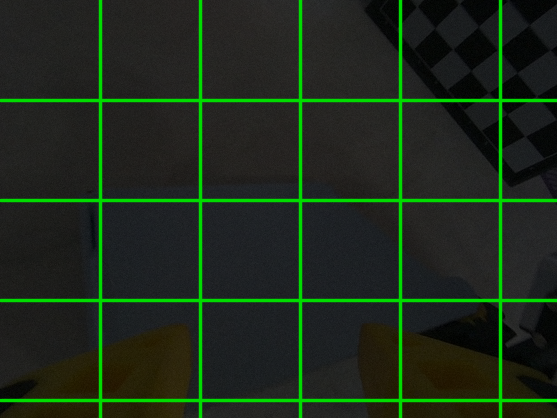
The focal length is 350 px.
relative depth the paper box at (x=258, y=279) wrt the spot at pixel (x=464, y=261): -23 cm.
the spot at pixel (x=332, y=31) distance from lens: 49 cm.
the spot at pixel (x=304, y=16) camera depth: 47 cm.
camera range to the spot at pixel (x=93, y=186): 26 cm.
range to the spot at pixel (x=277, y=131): 36 cm.
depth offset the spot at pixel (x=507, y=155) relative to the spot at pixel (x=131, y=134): 24 cm.
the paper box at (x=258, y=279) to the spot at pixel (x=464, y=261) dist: 33 cm.
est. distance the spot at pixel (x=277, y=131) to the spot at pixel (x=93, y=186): 19 cm.
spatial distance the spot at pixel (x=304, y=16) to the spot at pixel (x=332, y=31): 4 cm.
